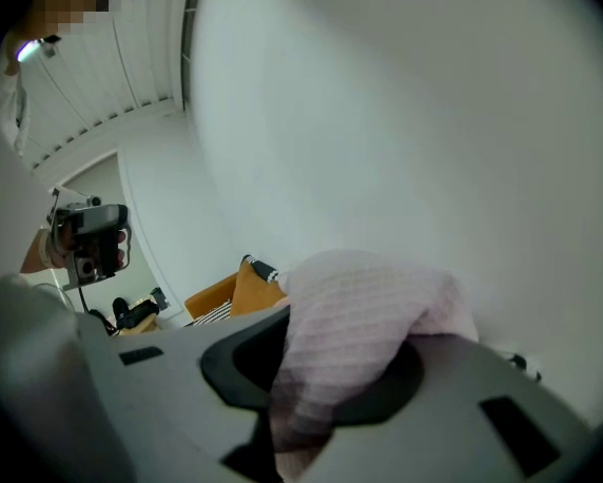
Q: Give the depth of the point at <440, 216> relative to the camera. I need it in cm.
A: 12.4 centimetres.
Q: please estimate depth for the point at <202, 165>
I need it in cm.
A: 160.3 centimetres.
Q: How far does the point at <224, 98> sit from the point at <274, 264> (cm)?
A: 72.6 centimetres.
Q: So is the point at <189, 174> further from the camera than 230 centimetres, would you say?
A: No.
